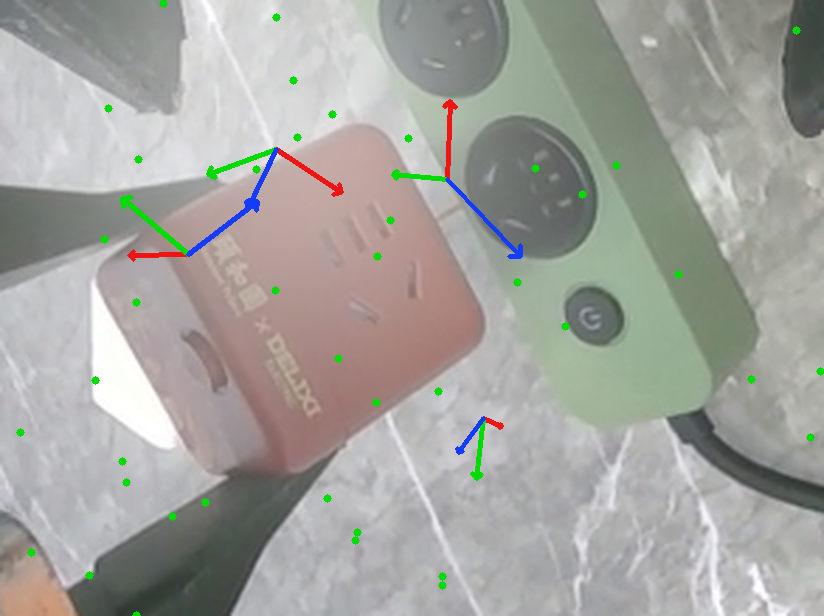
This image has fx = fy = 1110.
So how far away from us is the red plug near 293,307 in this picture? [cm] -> 22 cm
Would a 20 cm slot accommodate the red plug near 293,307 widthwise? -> yes
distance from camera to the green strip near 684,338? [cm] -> 26 cm
